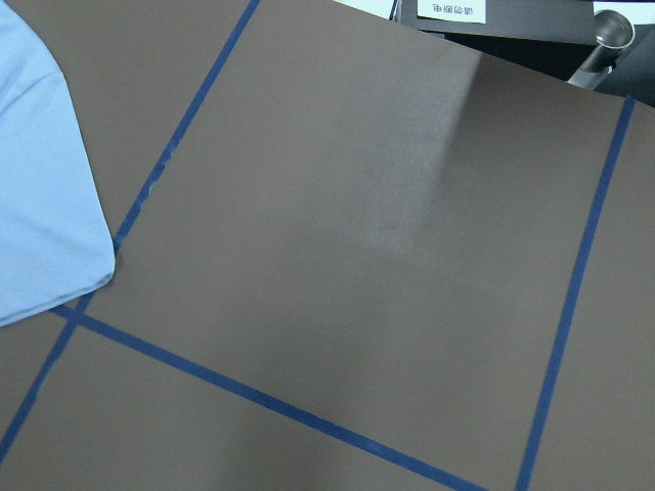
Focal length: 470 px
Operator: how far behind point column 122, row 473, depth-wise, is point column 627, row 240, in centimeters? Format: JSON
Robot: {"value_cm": 6.2}
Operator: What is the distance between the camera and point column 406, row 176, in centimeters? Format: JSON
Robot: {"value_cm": 45.9}
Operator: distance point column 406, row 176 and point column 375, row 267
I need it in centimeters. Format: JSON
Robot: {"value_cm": 9.7}
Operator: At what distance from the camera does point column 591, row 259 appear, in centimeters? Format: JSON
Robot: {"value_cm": 43.9}
